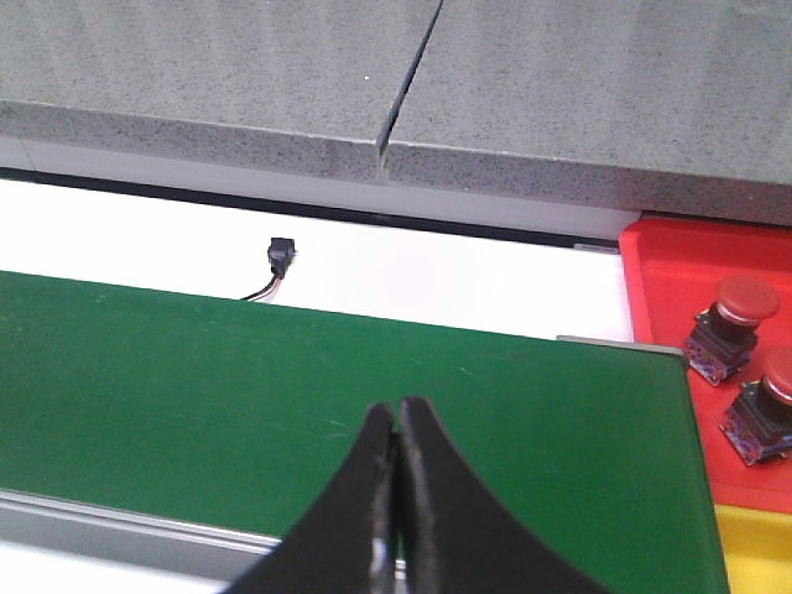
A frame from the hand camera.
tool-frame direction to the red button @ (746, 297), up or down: Down
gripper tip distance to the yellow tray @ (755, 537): 13 inches
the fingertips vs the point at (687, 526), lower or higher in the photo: Higher
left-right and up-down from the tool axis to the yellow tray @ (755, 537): 8 inches right; 7 inches down
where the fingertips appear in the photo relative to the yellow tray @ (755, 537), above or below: Above
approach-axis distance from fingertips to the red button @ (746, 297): 11 inches
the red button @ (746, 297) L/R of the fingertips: Right
